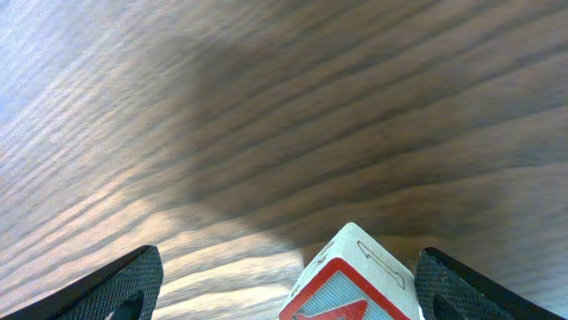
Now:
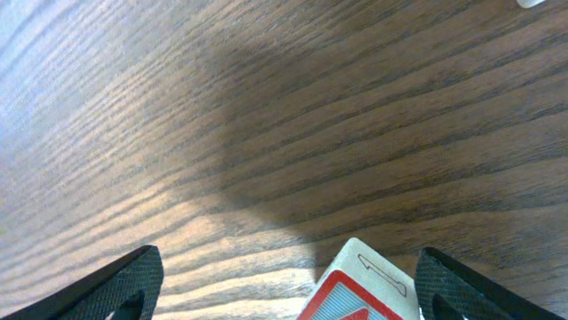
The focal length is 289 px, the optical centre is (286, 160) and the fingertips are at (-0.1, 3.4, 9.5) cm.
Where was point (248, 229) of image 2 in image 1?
[205, 222]
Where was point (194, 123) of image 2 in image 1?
[142, 116]
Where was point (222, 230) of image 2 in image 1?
[179, 225]
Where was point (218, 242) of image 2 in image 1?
[177, 237]
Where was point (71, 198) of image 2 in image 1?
[23, 205]
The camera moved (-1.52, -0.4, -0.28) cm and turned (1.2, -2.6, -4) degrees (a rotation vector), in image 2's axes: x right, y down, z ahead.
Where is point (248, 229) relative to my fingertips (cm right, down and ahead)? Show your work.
Same point in image 1: (205, 222)
Lens distortion: small
With the camera's turn undone = (205, 222) rotated by (-1.2, 2.6, 4) degrees = (214, 222)
Parallax in x = 214 - 248 = -34 px
Pixels from centre = 214 - 286 = -72 px
Depth = (focal length * move right - pixels from centre * move ahead) / parallax = (289 * (-1.52) - (-72) * (-0.28)) / (-34) = (-439.28 - 20.16) / (-34) = -459.44 / (-34) = 13.5 cm
Right of the camera = (x - centre x) * depth / focal length = (248 - 286) * 13.5 / 289 = -1.8 cm
Down from the camera = (y - centre y) * depth / focal length = (229 - 160) * 13.5 / 289 = 3.2 cm
Offset = (right, down, depth) - fingertips = (-1.8, 3.2, 13.5) - (-0.1, 3.4, 9.5) = (-1.7, -0.2, 4.0) cm
If I closed now, would that point be between the fingertips? no
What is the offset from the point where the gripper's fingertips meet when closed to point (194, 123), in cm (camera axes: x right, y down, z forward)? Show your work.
Same point in image 1: (142, 116)
Lens distortion: small
With the camera's turn undone = (142, 116) rotated by (-1.2, 2.6, 4) degrees = (162, 114)
Parallax in x = 162 - 194 = -32 px
Pixels from centre = 162 - 286 = -124 px
Depth = (focal length * move right - pixels from centre * move ahead) / parallax = (289 * (-1.52) - (-124) * (-0.28)) / (-32) = (-439.28 - 34.72) / (-32) = -474 / (-32) = 14.8 cm
Right of the camera = (x - centre x) * depth / focal length = (194 - 286) * 14.8 / 289 = -4.7 cm
Down from the camera = (y - centre y) * depth / focal length = (123 - 160) * 14.8 / 289 = -1.9 cm
Offset = (right, down, depth) - fingertips = (-4.7, -1.9, 14.8) - (-0.1, 3.4, 9.5) = (-4.6, -5.3, 5.3) cm
If I closed now, would that point be between the fingertips? no
